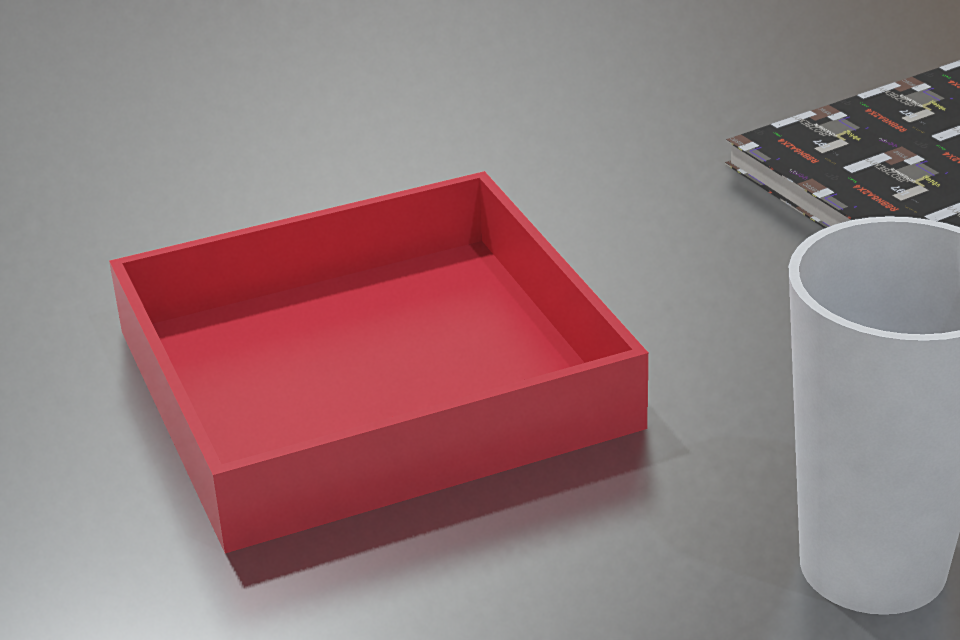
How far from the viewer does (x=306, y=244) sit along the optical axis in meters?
0.715

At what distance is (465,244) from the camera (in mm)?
746

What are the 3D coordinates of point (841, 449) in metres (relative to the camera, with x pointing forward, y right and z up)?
(0.523, 0.106, -0.038)

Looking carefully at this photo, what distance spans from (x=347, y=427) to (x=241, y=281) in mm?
99

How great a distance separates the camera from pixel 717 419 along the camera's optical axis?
2.116ft

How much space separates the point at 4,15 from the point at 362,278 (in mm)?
354

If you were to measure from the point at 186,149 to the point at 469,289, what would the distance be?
0.188 m

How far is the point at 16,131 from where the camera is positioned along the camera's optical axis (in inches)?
33.66

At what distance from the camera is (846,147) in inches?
30.90

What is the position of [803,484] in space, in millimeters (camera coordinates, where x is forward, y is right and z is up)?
(550, 100, -51)

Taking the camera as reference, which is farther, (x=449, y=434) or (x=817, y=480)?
(x=449, y=434)

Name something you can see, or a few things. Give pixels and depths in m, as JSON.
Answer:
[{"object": "cup", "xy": [877, 409], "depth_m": 0.507}]

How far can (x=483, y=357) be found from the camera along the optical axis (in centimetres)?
67.8

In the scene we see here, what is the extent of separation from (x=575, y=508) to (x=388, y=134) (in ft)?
0.941

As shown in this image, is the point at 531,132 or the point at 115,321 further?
the point at 531,132

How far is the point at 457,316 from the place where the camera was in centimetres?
70.2

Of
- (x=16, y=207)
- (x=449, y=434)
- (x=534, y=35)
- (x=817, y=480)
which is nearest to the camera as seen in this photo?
(x=817, y=480)

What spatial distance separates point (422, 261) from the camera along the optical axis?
0.737m
